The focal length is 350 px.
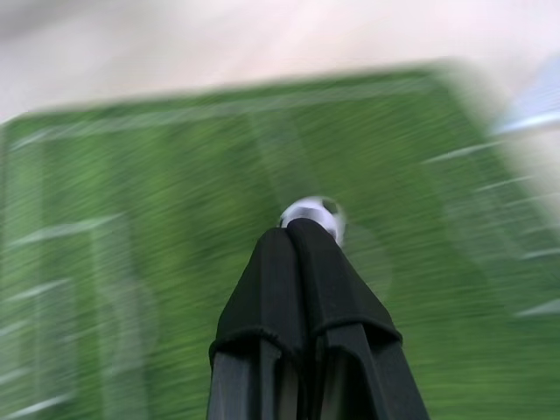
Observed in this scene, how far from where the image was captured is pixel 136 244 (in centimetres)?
14.1

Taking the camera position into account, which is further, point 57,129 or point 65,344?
point 57,129

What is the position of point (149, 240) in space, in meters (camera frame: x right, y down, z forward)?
(-0.052, 0.013, 0.142)

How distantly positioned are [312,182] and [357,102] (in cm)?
6.5

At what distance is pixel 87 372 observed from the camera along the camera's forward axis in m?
0.116

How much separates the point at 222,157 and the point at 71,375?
106mm

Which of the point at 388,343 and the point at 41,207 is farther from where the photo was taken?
the point at 41,207

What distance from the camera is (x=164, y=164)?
162 mm

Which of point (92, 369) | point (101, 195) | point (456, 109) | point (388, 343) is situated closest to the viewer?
point (388, 343)

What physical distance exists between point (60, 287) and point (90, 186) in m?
0.046

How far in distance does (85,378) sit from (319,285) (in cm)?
9.8

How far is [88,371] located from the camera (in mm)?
117

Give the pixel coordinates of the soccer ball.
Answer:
(313, 213)

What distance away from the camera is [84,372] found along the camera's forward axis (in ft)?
0.382

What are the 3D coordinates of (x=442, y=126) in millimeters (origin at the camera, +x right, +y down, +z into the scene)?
(95, -47, 194)

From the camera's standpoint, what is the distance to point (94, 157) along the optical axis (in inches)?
6.32

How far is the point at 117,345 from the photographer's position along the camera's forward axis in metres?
0.121

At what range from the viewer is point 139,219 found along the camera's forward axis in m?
0.147
